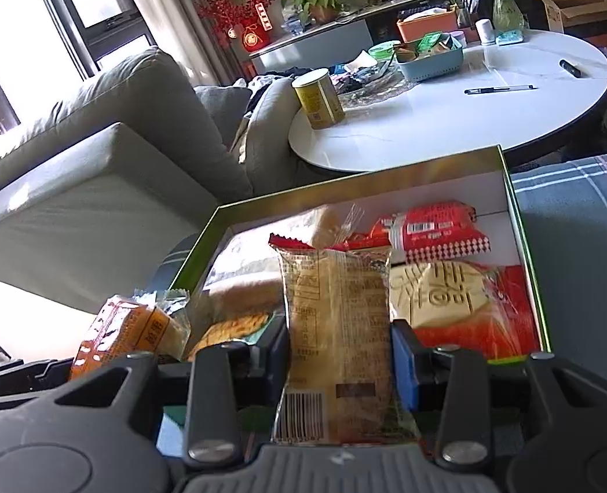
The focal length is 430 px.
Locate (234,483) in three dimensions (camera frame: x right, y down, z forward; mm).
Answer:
(-10, 32, 52)

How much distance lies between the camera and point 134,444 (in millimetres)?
58

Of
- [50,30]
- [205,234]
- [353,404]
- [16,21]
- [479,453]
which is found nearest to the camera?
[479,453]

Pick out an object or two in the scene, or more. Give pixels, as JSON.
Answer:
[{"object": "clear-wrapped pastry", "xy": [337, 331]}]

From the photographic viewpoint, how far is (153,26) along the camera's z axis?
1.955 metres

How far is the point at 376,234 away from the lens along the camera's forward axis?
301 millimetres

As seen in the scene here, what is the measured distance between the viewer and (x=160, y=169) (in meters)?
0.562

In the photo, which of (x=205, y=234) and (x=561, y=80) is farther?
(x=561, y=80)

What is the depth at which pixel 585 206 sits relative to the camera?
0.303 metres

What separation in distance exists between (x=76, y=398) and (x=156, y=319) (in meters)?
0.134

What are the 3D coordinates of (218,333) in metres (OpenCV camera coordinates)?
(-0.063, 0.064, 0.308)

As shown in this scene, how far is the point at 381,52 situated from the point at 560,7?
4.403 ft

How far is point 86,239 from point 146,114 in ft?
0.708

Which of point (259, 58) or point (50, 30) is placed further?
point (259, 58)

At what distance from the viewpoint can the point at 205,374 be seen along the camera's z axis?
0.273ft

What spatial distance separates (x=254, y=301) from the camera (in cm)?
31.3

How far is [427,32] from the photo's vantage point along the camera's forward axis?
1035 millimetres

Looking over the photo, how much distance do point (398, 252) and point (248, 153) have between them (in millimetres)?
586
